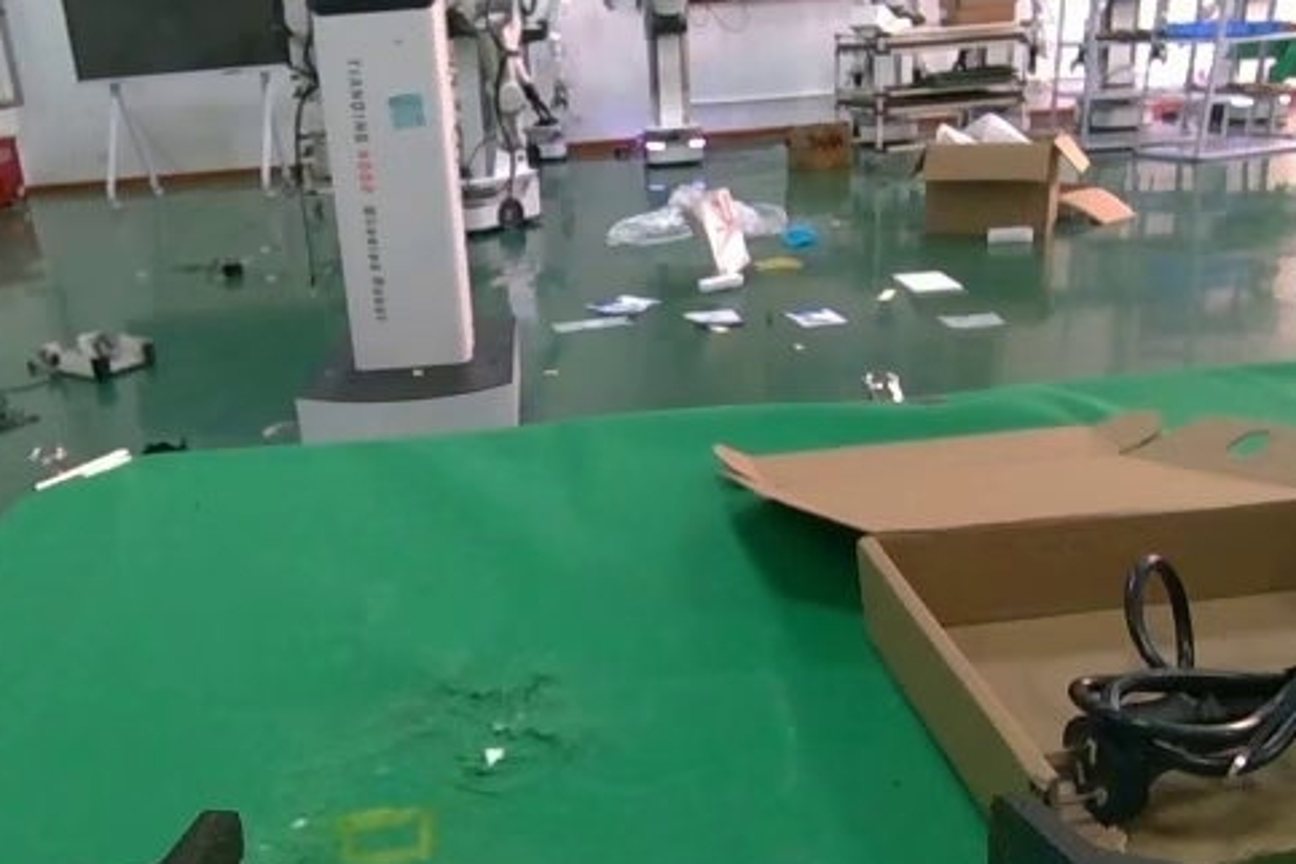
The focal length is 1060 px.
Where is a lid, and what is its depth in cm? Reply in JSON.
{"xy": [1120, 465], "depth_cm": 64.6}
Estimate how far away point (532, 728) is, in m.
0.49
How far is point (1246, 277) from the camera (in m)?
3.59
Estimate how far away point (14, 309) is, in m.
4.45
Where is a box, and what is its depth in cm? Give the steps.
Position in the image: (964, 6)
Edges: (940, 7), (1015, 2)
Size in pixels = √((1015 − 940)² + (7 − 2)²) = 75 px
Physical size ≈ 40.1 cm
Distance = focal length × physical size ÷ size in pixels = 1060 × 40.1 ÷ 75 = 566.7 cm
